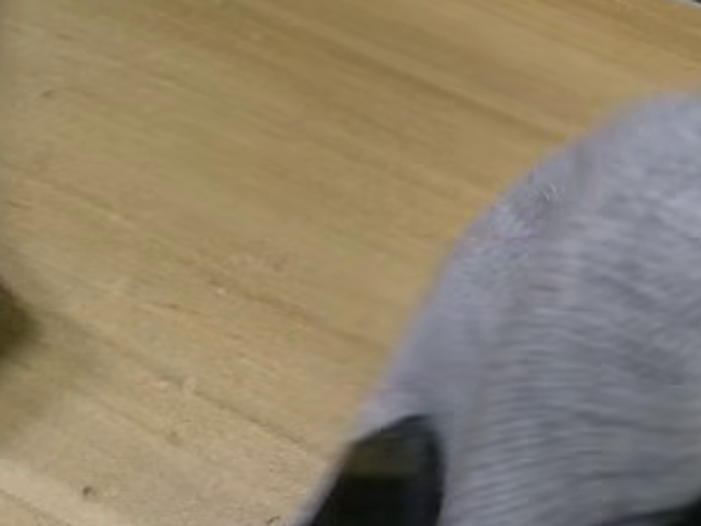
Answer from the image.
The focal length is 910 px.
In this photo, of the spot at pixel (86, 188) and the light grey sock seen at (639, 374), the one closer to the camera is the light grey sock seen at (639, 374).
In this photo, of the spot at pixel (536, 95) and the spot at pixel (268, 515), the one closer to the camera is the spot at pixel (268, 515).
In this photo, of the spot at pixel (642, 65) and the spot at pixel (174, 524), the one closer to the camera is the spot at pixel (174, 524).
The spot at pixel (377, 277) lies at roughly 125mm from the camera.
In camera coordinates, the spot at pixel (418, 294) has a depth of 122mm.
